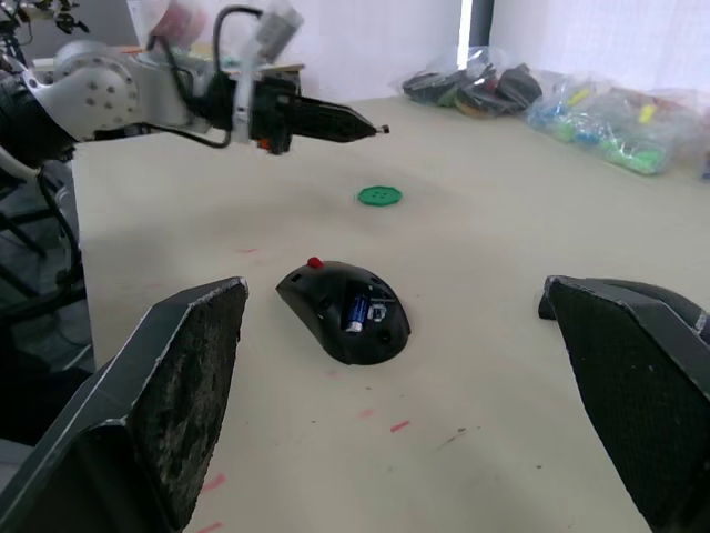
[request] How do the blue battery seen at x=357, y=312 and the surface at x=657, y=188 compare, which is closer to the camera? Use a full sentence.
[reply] Between the blue battery seen at x=357, y=312 and the surface at x=657, y=188, the one that comes first in depth is the blue battery seen at x=357, y=312.
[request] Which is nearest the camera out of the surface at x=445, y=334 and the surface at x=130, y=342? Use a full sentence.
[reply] When the surface at x=445, y=334 and the surface at x=130, y=342 are compared by distance to the camera, the closer is the surface at x=130, y=342.
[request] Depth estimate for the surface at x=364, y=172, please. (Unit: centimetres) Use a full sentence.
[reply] The camera depth at the surface at x=364, y=172 is 54.8cm.
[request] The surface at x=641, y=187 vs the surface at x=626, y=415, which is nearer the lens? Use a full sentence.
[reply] Of the surface at x=626, y=415 and the surface at x=641, y=187, the one nearer the lens is the surface at x=626, y=415.
